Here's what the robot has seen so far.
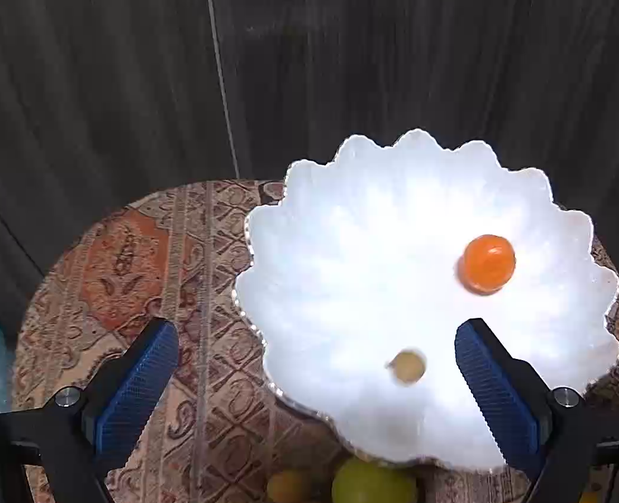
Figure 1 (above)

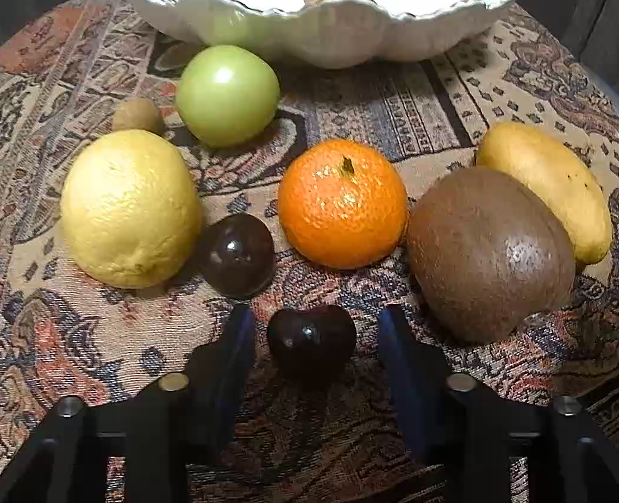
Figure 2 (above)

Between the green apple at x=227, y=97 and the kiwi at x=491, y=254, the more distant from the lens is the green apple.
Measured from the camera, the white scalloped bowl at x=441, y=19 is 13.4 centimetres away.
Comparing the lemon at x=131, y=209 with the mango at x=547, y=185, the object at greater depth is the mango.
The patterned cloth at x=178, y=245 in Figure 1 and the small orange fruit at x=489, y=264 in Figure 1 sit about 27.1 centimetres from each other.
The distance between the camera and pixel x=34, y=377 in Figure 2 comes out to 11.0 centimetres.
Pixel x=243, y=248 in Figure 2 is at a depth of 12.3 centimetres.
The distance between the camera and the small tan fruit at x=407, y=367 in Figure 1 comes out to 23.1 centimetres.
